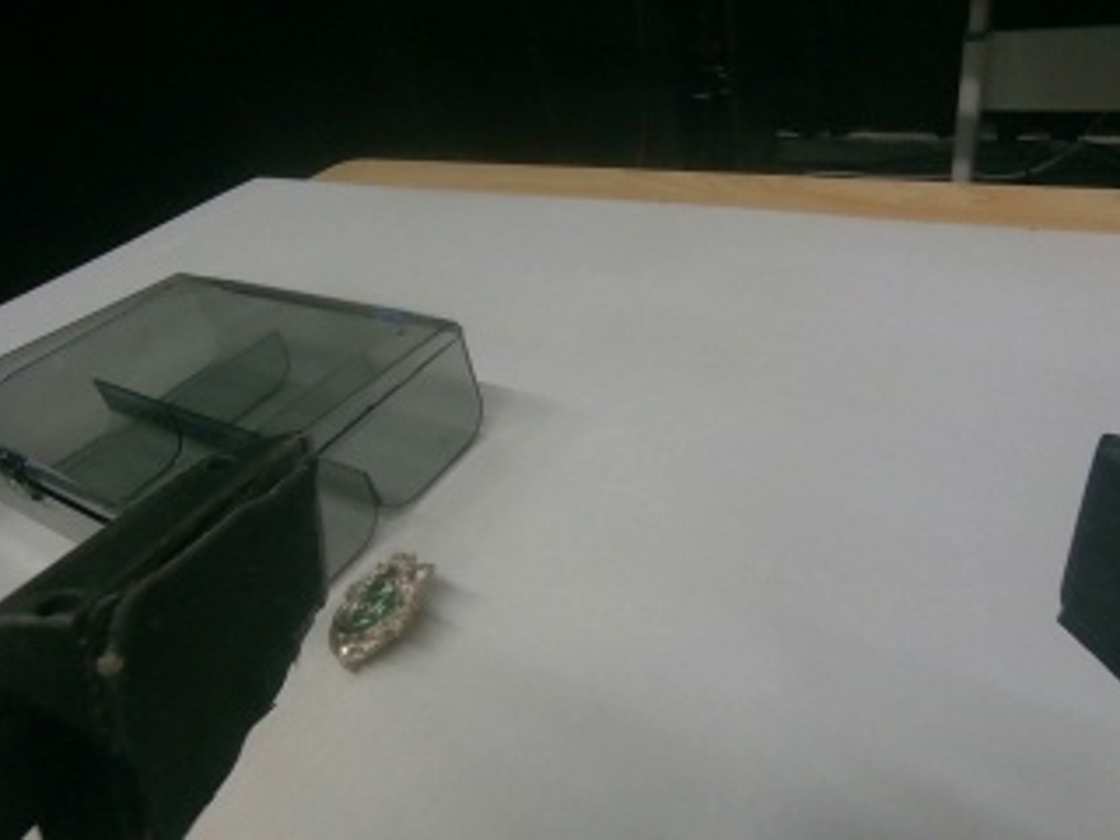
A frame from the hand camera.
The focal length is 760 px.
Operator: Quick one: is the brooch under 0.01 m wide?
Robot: No
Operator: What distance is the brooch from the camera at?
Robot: 0.229 m
